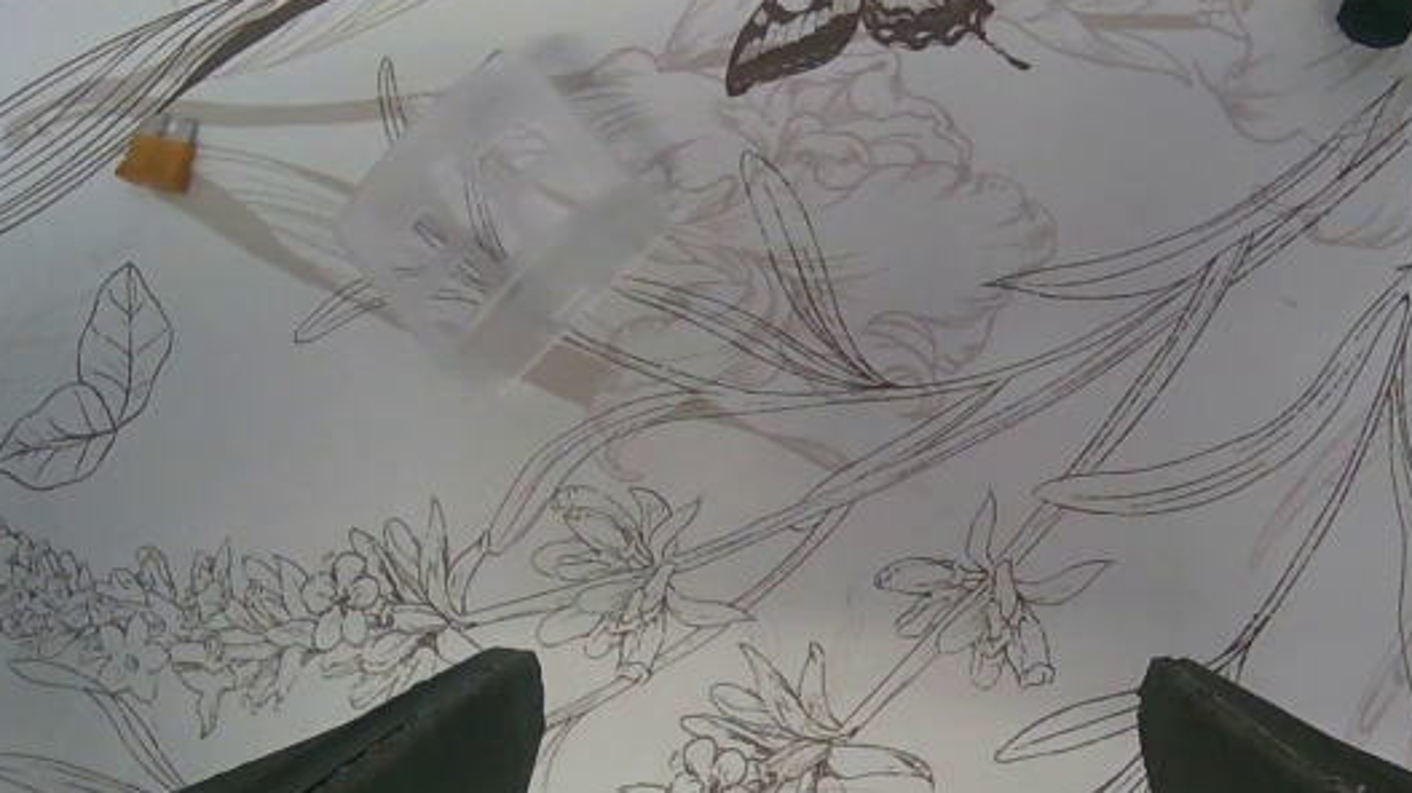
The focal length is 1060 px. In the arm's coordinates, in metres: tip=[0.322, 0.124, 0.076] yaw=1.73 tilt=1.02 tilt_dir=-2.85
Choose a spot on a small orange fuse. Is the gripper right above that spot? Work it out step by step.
Small orange fuse: at (162, 156)
Going straight down, the gripper lands at: (903, 681)
Offset right in the image ≈ -0.190 m
Offset up in the image ≈ 0.134 m
Image right, in the arm's axes = (cos(yaw), sin(yaw)) = (cos(1.73), sin(1.73)) = (-0.159, 0.987)
Image up, in the arm's axes = (-sin(yaw), cos(yaw)) = (-0.987, -0.159)
Move = offset right * image right + offset up * image up = -0.190 * (-0.159, 0.987) + 0.134 * (-0.987, -0.159) = (-0.102, -0.209) m
New position = tip + move = (0.322, 0.124) + (-0.102, -0.209) = (0.220, -0.085) m
Length of the move = sqrt((-0.102)^2 + (-0.209)^2) = 0.233 m
Lined up (within 0.02 m)? 0.233 >= 0.02, so no
